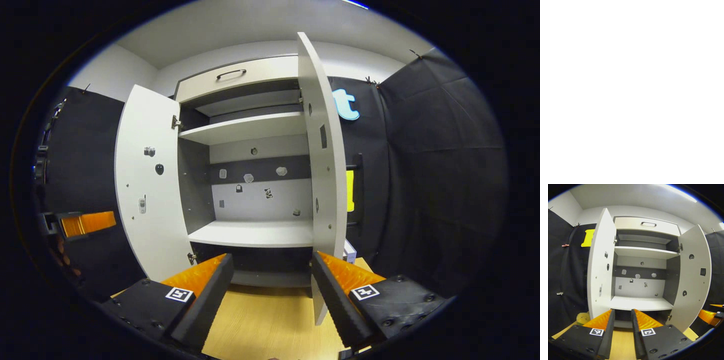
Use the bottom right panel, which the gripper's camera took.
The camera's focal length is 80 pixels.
[request] What's the distance to the closed drawer at (648, 224) from the camera position?
[a] 0.330 m
[b] 0.476 m
[reply] [b]
[request] depth from camera for the white shoe cabinet at (641, 303)
[a] 0.339 m
[b] 1.071 m
[c] 0.602 m
[reply] [c]
[request] Checking: how far is pixel (675, 265) from my camera right now?
[a] 0.240 m
[b] 0.155 m
[c] 0.576 m
[d] 0.372 m
[reply] [c]
[request] Please tell me the depth of pixel (623, 251) as seen from the camera.
[a] 0.586 m
[b] 2.391 m
[c] 0.290 m
[d] 1.184 m
[reply] [a]
[request] Depth difference? pixel (669, 314) vs. pixel (655, 322).
[a] 0.284 m
[b] 0.422 m
[reply] [b]
[request] depth from camera for pixel (680, 310)
[a] 0.403 m
[b] 0.256 m
[reply] [a]
